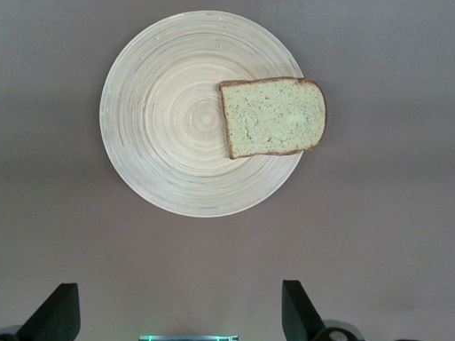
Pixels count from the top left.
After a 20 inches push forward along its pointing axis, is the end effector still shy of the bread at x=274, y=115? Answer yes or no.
no
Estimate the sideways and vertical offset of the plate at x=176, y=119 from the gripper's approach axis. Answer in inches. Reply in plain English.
The alignment correction needed for the plate at x=176, y=119 in gripper coordinates is 1.3 inches left and 3.5 inches up.
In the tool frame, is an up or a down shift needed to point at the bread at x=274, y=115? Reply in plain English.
To aim directly at the bread at x=274, y=115, the end effector must shift, in its own frame, up.
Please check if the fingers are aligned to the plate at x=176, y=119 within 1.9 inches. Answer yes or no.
no
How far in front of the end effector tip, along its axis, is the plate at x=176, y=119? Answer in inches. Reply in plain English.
To be level with the plate at x=176, y=119, the gripper must still advance 14.6 inches.
